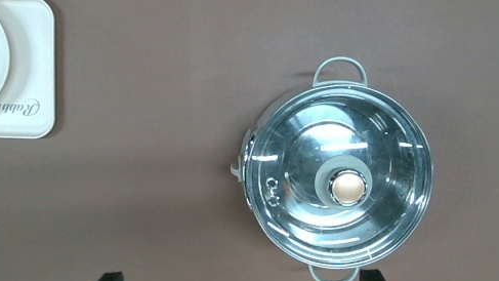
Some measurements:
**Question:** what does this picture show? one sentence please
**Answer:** a pot with a clear glass lid sits on a plain brown surface, with part of a white tray-like item at the left edge.

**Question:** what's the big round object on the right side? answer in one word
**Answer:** pot

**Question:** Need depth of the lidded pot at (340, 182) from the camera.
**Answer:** 18.1 inches.

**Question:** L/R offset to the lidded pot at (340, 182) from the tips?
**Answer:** 3.8 inches to the right.

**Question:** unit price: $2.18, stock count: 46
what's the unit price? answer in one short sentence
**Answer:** the unit price is $2.18.

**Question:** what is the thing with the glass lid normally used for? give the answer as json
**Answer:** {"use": "cooking food"}

